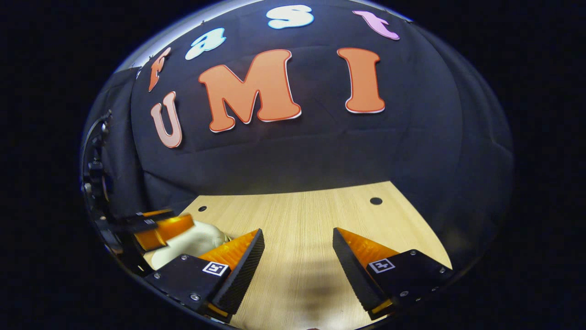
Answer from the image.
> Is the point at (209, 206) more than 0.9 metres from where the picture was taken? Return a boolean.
false
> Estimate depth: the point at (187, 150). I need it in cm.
56.2 centimetres
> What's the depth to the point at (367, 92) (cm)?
37.1 centimetres
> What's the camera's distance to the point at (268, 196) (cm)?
64.8 centimetres
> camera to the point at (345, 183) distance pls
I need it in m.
0.581 metres
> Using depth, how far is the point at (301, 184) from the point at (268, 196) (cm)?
16.8 centimetres
